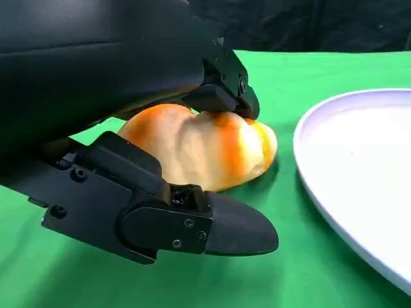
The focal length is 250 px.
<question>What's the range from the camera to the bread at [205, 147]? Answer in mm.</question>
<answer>132 millimeters.</answer>
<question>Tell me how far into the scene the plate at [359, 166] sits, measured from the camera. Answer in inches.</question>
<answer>Estimated at 6.6 inches.</answer>
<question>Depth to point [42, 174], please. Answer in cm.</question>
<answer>The depth is 7.1 centimeters.</answer>
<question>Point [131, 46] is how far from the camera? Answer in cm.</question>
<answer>I'd say 6.6 centimeters.</answer>
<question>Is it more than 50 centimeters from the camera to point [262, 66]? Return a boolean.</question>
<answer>false</answer>
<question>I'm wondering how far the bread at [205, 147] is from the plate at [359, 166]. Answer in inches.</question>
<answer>4.3 inches or so.</answer>
